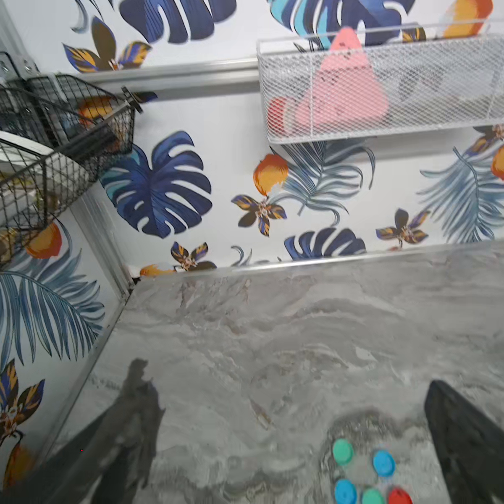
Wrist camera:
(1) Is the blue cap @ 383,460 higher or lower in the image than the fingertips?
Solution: Lower.
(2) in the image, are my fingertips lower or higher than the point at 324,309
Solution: Lower.
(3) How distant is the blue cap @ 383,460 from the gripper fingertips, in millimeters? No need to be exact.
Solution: 346 millimetres.
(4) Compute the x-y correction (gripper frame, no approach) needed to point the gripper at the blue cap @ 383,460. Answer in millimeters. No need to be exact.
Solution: 113 millimetres to the right, 299 millimetres down.
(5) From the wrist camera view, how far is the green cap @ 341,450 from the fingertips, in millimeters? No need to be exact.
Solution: 341 millimetres.
